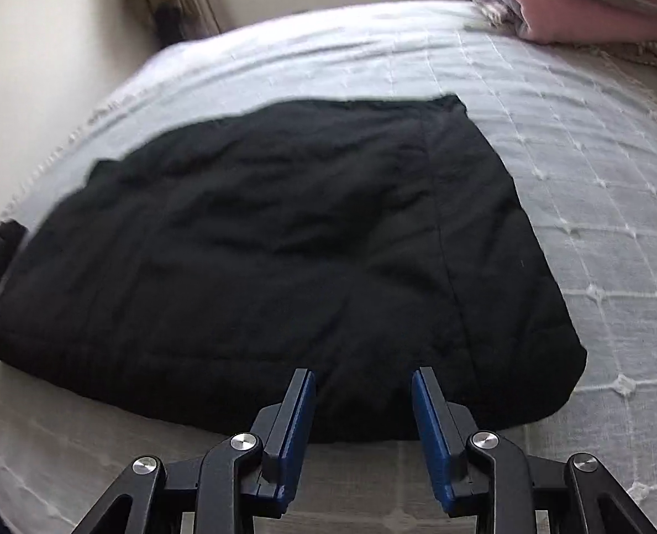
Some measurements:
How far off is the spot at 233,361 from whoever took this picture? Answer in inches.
Approx. 6.7 inches.

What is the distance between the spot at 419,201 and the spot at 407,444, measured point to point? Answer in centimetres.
Approx. 15.2 centimetres.

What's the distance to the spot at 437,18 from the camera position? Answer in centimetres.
Approx. 75.8 centimetres.

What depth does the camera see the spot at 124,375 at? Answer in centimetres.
Approx. 18.3 centimetres.

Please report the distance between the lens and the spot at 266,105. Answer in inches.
Approx. 14.6 inches.

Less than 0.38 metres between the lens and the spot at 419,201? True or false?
True.

